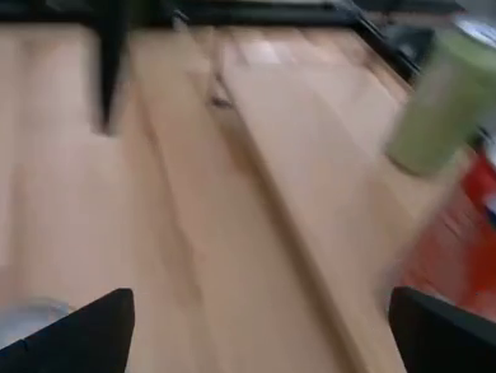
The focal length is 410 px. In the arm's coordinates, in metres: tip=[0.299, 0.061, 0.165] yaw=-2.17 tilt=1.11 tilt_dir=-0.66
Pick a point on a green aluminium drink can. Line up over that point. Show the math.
Green aluminium drink can: pixel (476, 64)
Going straight down, the gripper lands: below the image
Gap right in the image ≈ 0.180 m
Gap up in the image ≈ 0.239 m
Image right, in the arm's axes = (cos(yaw), sin(yaw)) = (cos(-2.17), sin(-2.17)) = (-0.564, -0.826)
Image up, in the arm's axes = (-sin(yaw), cos(yaw)) = (0.826, -0.564)
Move = gap right * image right + gap up * image up = 0.180 * (-0.564, -0.826) + 0.239 * (0.826, -0.564) = (0.096, -0.283) m
New position = tip + move = (0.299, 0.061) + (0.096, -0.283) = (0.395, -0.222) m
Length of the move = sqrt(0.096^2 + (-0.283)^2) = 0.299 m
Already lined up (within 0.02 m)? 0.299 >= 0.02, so no
